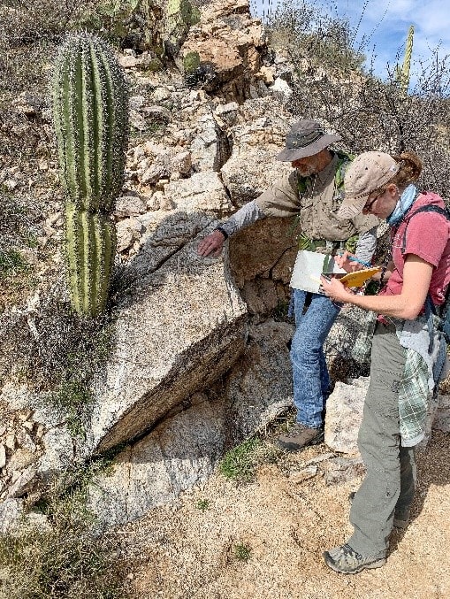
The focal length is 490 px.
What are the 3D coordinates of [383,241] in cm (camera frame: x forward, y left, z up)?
(428, -137, 50)

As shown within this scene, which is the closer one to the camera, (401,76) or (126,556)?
(126,556)

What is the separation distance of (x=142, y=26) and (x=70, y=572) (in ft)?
20.0

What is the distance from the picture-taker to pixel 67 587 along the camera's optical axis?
259cm

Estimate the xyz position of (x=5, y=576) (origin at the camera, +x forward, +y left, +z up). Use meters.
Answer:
(2.49, 1.10, -1.39)

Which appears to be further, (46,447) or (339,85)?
(339,85)

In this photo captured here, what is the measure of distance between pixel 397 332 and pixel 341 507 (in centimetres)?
143

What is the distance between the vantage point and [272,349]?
409cm

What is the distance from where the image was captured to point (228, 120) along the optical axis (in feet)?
16.9

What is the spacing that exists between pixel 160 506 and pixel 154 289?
1.43m

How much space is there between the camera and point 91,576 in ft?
8.72

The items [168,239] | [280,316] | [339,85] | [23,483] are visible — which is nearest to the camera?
[23,483]

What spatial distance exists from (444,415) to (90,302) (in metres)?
2.86

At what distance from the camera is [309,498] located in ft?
11.0

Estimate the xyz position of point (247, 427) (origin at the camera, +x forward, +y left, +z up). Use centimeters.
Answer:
(370, -17, -96)

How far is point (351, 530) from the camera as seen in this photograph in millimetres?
3096

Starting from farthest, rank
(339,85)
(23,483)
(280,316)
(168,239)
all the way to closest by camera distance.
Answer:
(339,85) → (280,316) → (168,239) → (23,483)

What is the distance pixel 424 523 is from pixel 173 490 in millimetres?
1622

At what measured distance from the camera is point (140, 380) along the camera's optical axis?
3.02 m

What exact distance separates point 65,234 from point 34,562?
184 cm

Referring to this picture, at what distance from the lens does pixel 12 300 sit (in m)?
3.56

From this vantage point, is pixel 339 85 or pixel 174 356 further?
pixel 339 85

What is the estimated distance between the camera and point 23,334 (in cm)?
330
